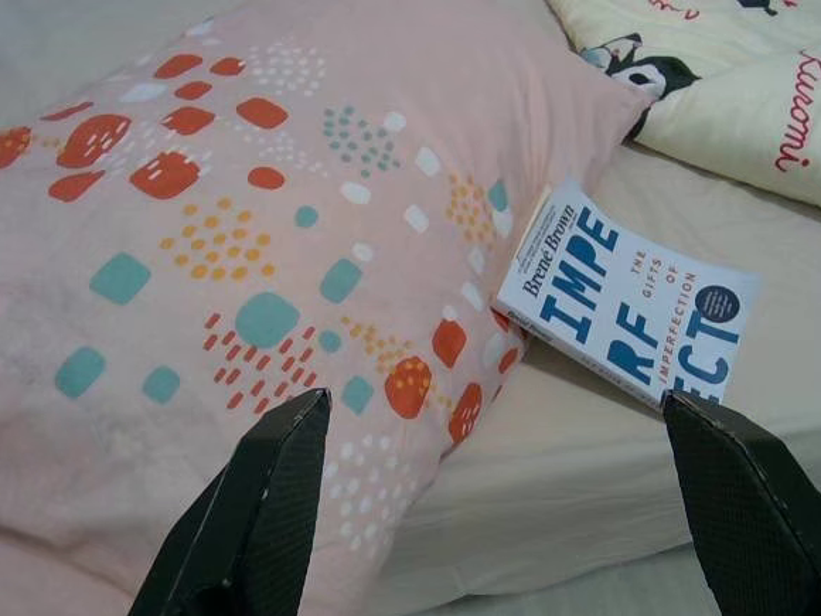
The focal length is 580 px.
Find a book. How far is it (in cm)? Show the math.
Location: (627, 302)
Edge pixels: (518, 248), (734, 358)
Size in pixels = √((734 − 518)² + (358 − 248)²) = 242 px
True size ≈ 19.8 cm
Depth = focal length × true size / size in pixels = 580 × 19.8 / 242 = 47.5 cm
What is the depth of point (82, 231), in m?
0.303
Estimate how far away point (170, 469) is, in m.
0.276
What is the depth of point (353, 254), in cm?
34.1
